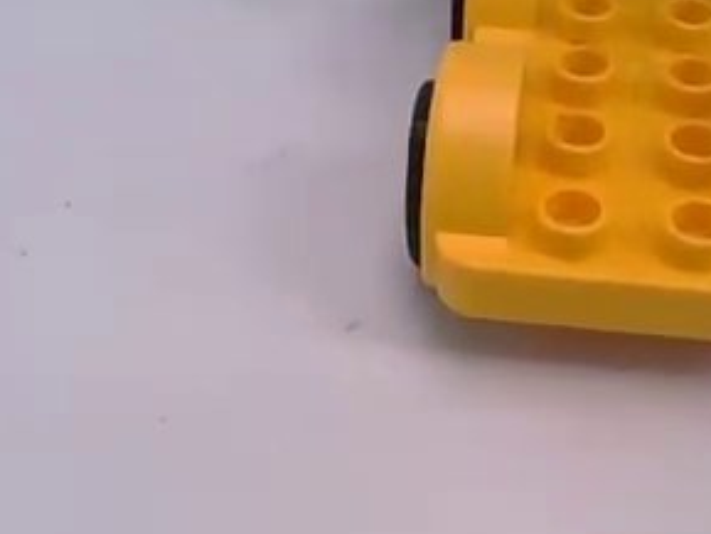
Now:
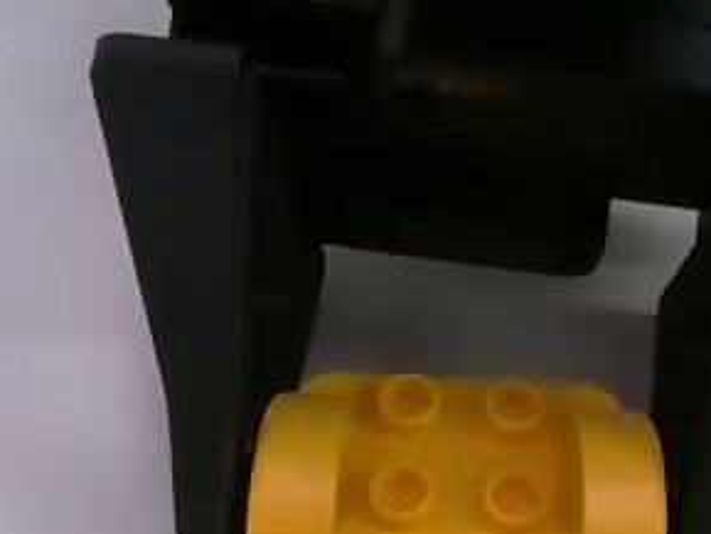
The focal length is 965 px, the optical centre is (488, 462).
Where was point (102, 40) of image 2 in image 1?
out of view
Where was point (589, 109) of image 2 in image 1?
out of view
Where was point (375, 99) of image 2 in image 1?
out of view
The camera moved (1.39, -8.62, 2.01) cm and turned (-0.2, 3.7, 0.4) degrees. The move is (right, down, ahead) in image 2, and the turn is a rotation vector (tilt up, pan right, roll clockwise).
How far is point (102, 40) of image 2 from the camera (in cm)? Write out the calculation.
Same point in image 1: out of view, so can't triangulate
Depth ≈ 11.8 cm
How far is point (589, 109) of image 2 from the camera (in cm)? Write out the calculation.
Same point in image 1: out of view, so can't triangulate
Depth ≈ 12.3 cm
